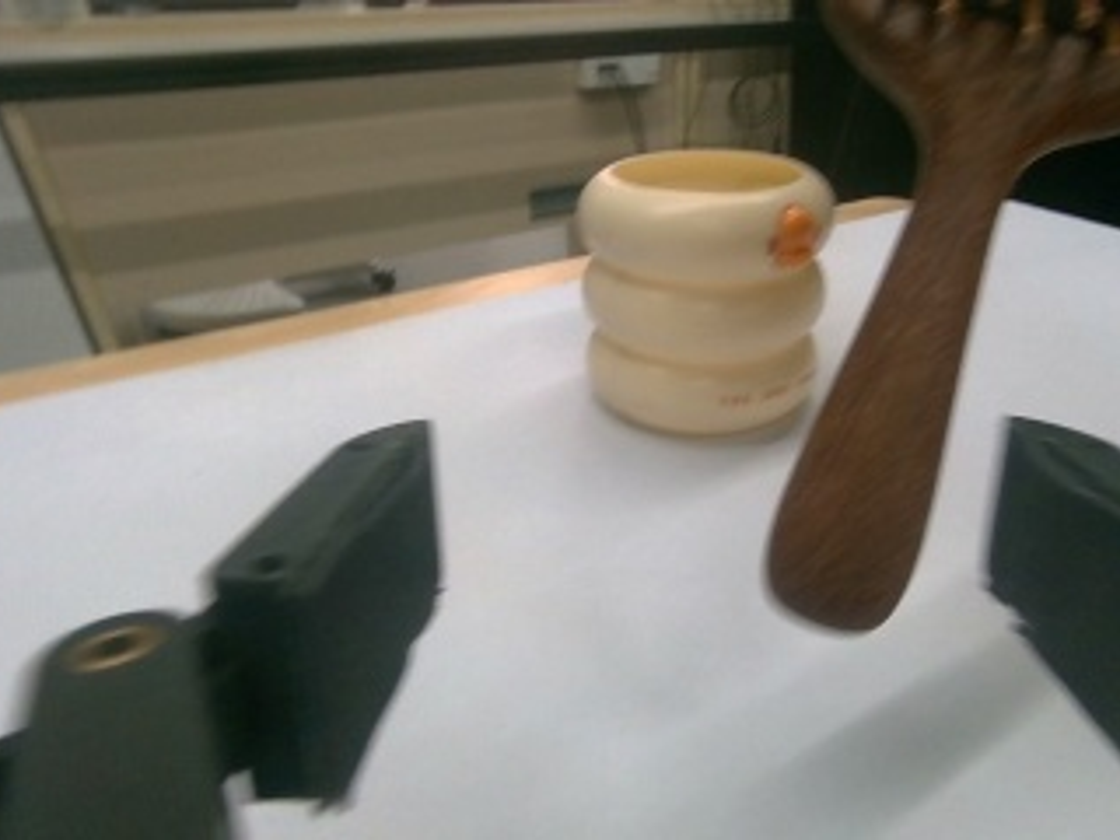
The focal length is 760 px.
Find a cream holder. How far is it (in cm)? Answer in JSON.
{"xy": [701, 218], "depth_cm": 26.3}
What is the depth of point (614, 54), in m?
1.17
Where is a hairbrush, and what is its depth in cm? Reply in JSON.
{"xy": [1016, 78], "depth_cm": 15.1}
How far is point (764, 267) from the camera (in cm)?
27.1
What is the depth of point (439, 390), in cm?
35.2
